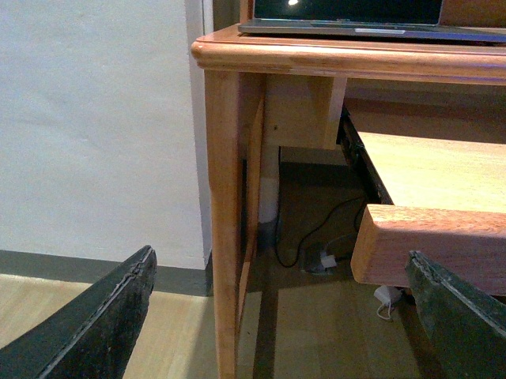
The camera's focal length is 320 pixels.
**Question:** Find the depth of the desk leg at (225, 237). A rough figure will do.
**Answer:** 0.43 m

**Question:** Lateral offset, tool tip to the desk leg at (225, 237)? A rough figure will do.
**Answer:** Left: 0.05 m

